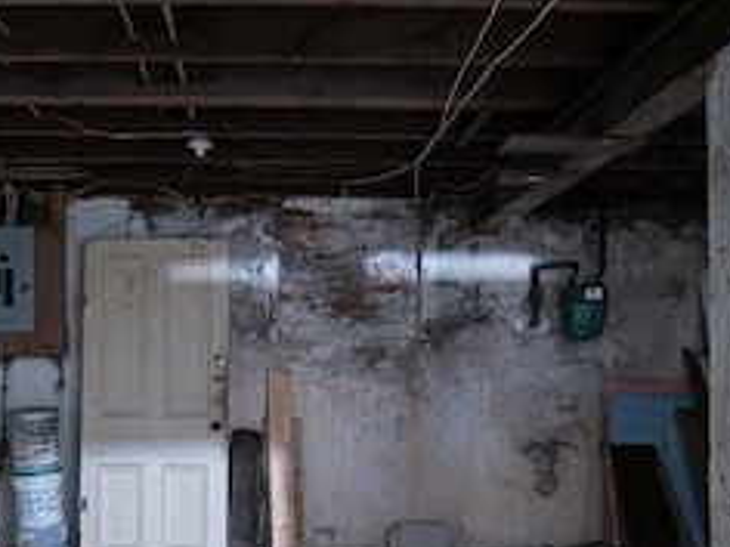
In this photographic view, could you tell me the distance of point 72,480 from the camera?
15.0 ft

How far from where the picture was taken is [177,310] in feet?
15.6

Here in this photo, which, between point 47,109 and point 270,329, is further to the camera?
point 270,329

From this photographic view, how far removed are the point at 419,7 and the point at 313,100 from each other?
0.61 metres

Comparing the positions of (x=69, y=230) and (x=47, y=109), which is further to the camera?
(x=69, y=230)

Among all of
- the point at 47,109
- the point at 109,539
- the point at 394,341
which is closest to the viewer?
the point at 47,109

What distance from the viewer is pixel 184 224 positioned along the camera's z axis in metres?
5.00

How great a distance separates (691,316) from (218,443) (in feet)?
10.4

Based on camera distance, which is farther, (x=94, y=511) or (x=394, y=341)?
(x=394, y=341)

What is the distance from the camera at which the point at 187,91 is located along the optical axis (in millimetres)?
3173

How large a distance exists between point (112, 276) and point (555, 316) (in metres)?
2.83

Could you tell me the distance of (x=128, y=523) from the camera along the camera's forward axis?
169 inches

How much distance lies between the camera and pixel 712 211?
241 cm

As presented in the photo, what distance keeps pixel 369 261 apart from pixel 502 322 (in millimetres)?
947

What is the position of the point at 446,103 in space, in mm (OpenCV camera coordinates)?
(287, -639, 3356)

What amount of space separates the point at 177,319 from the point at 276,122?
154cm

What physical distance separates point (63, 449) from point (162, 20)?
9.66 ft

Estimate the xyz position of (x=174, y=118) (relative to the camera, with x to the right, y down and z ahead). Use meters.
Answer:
(-0.91, -0.69, 3.72)

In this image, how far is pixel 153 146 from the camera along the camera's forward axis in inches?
160

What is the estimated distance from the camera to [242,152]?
4203 mm

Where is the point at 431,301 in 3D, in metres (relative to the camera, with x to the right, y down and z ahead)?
(0.38, 0.22, 5.18)

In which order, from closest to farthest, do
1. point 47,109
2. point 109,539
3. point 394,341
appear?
point 47,109 → point 109,539 → point 394,341

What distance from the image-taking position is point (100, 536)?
4228 mm
